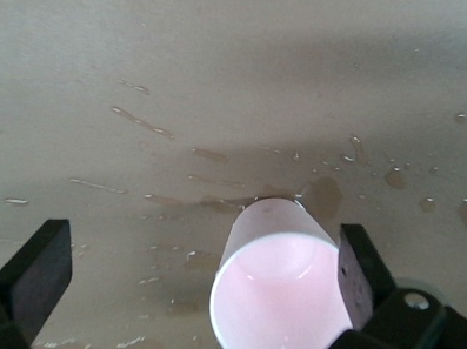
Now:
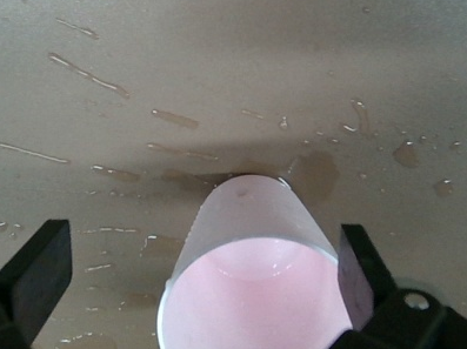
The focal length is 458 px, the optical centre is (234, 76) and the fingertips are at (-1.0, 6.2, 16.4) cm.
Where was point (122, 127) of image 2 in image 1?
[169, 163]
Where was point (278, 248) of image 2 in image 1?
[297, 255]
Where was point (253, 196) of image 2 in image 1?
[275, 212]
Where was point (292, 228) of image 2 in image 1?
[307, 235]
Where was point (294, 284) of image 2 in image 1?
[310, 286]
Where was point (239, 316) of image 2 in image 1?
[268, 311]
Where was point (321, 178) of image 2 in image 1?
[328, 199]
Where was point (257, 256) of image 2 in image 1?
[279, 263]
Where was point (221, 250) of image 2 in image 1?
[249, 257]
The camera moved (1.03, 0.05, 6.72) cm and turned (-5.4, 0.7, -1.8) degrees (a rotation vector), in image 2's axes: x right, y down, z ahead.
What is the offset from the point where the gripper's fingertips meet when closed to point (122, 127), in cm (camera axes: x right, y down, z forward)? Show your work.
In image 1: (169, 163)
Lens distortion: small
Without the rotation = (169, 163) rotated by (5.4, -0.7, 1.8) degrees = (162, 117)
Disparity in x = 162 - 122 = 40 px
Pixels from centre = 162 - 234 = -72 px
Depth = (focal length * move right - pixels from centre * move ahead) / disparity = (458 * 1.03 - (-72) * 6.72) / 40 = (471.74 - (-483.84)) / 40 = 955.58 / 40 = 23.9 cm
Right of the camera = (x - centre x) * depth / focal length = (122 - 234) * 23.9 / 458 = -5.8 cm
Down from the camera = (y - centre y) * depth / focal length = (127 - 76) * 23.9 / 458 = 2.7 cm
From the fingertips = (right, down, depth) - fingertips = (-5.8, 2.7, 23.9) - (-1.0, 6.2, 16.4) = (-4.8, -3.5, 7.5) cm
Would closing now pinch that exact spot? no
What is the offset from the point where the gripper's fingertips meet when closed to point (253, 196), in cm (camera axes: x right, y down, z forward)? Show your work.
In image 1: (275, 212)
Lens distortion: small
Without the rotation = (275, 212) rotated by (5.4, -0.7, 1.8) degrees = (265, 167)
Disparity in y = 167 - 196 = -29 px
Pixels from centre = 167 - 76 = 91 px
Depth = (focal length * move down - pixels from centre * move ahead) / disparity = (458 * 0.05 - 91 * 6.72) / (-29) = (22.9 - 611.52) / (-29) = -588.62 / (-29) = 20.3 cm
Right of the camera = (x - centre x) * depth / focal length = (253 - 234) * 20.3 / 458 = 0.8 cm
Down from the camera = (y - centre y) * depth / focal length = (196 - 76) * 20.3 / 458 = 5.3 cm
From the fingertips = (right, down, depth) - fingertips = (0.8, 5.3, 20.3) - (-1.0, 6.2, 16.4) = (1.8, -0.9, 3.9) cm
Would closing now pinch that exact spot? no
